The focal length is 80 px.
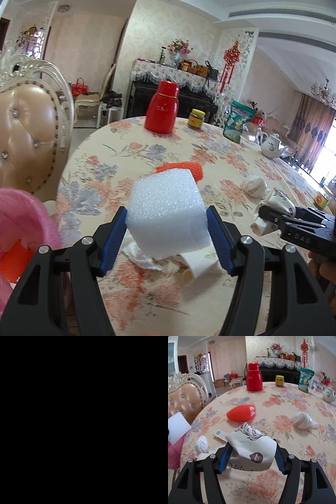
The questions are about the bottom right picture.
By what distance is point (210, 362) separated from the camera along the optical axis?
9.353ft

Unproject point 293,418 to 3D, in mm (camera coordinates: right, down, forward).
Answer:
(169, -7, 297)

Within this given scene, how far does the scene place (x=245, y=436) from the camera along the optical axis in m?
0.092

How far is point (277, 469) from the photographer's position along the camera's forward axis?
7.03 inches

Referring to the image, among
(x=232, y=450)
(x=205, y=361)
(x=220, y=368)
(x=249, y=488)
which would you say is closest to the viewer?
(x=232, y=450)

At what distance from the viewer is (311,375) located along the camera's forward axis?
48.9cm

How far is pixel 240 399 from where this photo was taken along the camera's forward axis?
50.6 cm

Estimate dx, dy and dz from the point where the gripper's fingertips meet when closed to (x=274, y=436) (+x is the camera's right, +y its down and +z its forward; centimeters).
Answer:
(8.0, 2.0, 14.2)

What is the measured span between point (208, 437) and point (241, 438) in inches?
9.82

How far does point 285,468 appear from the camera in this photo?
2.35 inches

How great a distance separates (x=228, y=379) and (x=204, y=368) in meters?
1.381

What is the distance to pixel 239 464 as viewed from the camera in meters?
0.090

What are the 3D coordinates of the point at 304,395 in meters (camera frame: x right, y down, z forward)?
(0.444, -0.208, 0.552)

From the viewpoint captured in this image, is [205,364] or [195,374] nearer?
[195,374]

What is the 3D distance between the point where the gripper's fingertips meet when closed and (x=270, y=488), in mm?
139

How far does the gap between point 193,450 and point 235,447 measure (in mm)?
260

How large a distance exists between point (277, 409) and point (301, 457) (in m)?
0.269

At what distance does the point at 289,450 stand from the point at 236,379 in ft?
9.484

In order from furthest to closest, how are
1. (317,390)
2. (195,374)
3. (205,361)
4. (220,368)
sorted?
(220,368)
(205,361)
(317,390)
(195,374)

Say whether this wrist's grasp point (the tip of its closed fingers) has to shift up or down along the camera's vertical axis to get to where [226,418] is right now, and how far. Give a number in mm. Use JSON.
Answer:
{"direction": "up", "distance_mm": 49}

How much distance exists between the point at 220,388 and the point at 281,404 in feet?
12.715

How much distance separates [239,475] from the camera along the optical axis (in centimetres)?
17.3

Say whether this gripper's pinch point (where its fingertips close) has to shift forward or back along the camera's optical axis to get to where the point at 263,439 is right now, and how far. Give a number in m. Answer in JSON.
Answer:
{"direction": "back", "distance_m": 0.037}

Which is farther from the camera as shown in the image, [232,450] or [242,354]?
[242,354]

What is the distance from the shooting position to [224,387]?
3465mm

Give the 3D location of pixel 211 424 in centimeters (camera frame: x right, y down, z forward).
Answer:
(-18.5, 2.2, 33.5)

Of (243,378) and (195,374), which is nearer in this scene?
(195,374)
